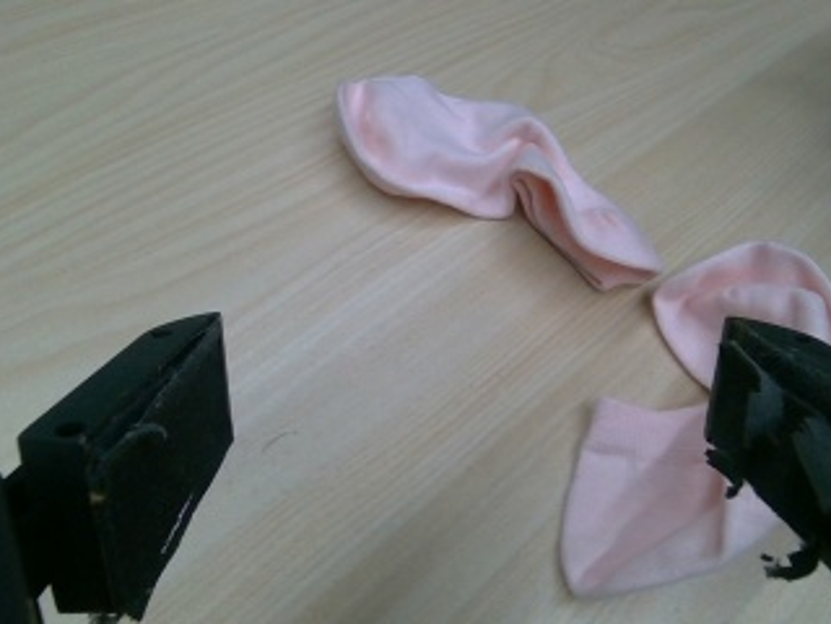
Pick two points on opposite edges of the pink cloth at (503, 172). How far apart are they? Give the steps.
Actual size ~ 13.9 cm
Edge pixels: (338, 97), (645, 237)
Apparent size = sqrt((645 - 338)**2 + (237 - 97)**2) = 337 px
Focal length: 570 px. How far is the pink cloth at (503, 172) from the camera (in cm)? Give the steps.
Distance from the camera = focal length * actual size / apparent size = 570 * 13.9 / 337 = 23.5 cm
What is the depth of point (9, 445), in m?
0.167
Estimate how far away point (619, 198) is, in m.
0.256
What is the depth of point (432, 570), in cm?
16.2
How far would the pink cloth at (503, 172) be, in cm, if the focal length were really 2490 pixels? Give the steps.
Distance from the camera = focal length * actual size / apparent size = 2490 * 13.9 / 337 = 102.7 cm
